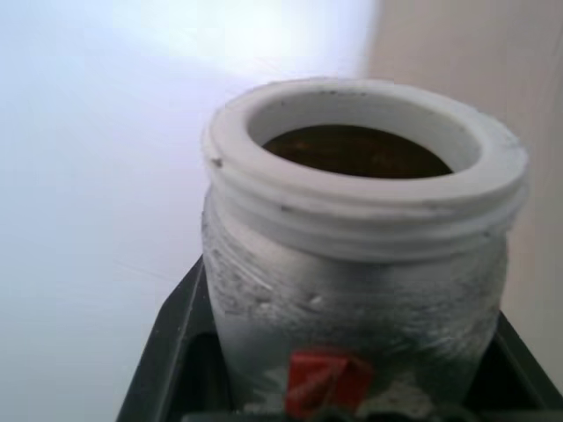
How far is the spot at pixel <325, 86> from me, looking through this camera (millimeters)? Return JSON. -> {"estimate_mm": 66}
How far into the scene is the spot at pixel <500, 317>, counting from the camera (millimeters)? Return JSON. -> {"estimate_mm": 67}
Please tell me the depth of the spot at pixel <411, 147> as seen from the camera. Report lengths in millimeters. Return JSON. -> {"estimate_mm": 63}
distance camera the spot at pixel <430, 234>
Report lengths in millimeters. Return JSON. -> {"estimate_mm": 60}
